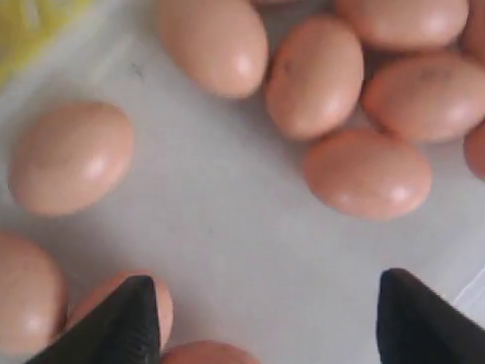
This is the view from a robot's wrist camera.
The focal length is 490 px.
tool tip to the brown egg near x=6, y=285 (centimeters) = 13.4
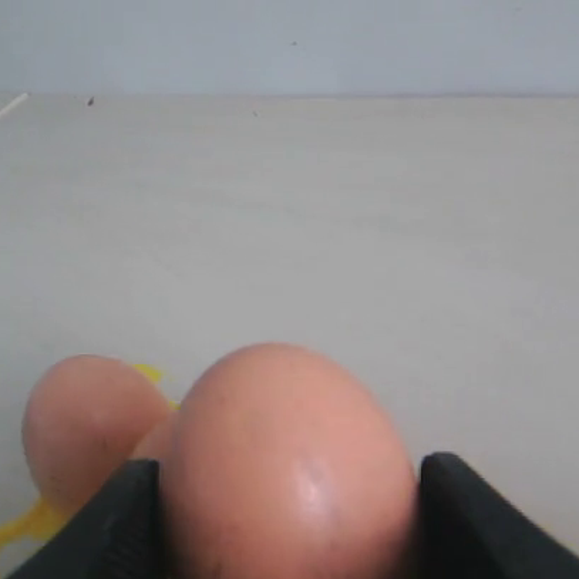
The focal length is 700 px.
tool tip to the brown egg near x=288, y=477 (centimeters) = 2.4
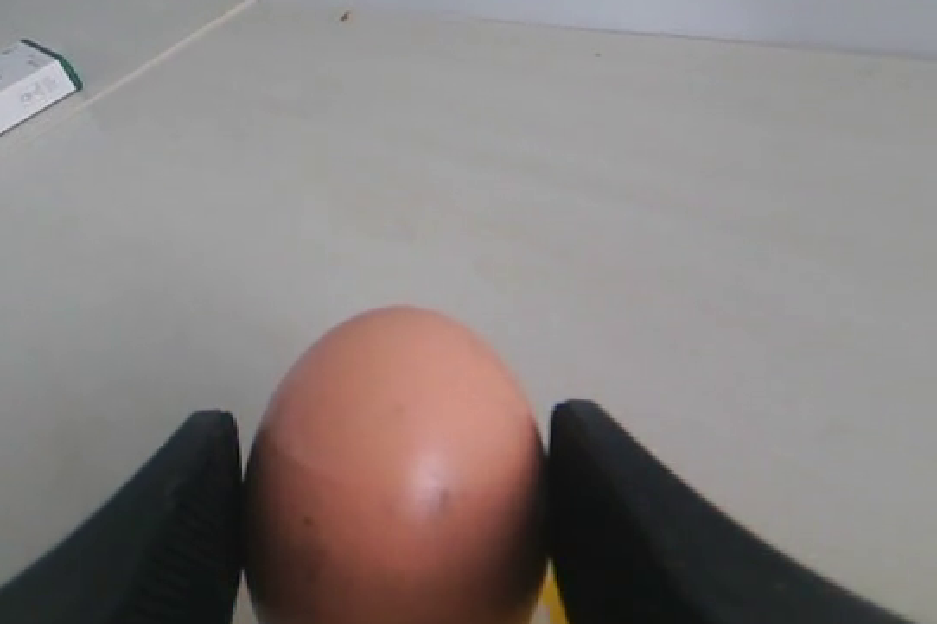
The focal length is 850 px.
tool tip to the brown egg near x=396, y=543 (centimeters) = 2.5
